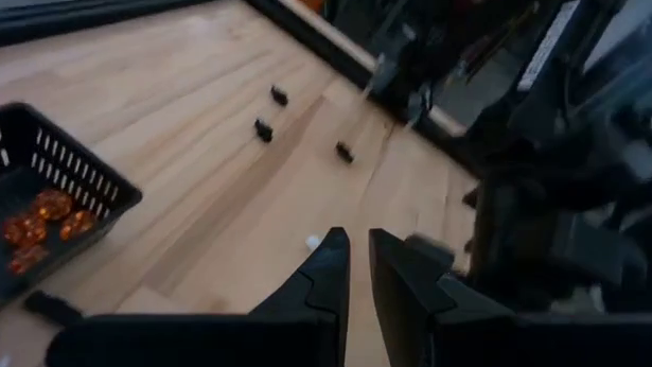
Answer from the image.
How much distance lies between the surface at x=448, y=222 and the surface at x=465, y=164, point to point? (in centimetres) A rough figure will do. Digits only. 21
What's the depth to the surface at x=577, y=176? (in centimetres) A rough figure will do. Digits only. 24
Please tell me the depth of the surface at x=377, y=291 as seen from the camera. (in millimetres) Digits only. 93
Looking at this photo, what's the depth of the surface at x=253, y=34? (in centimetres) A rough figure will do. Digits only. 60
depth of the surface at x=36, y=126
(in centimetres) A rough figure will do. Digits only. 25
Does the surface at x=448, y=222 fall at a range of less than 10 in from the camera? Nope
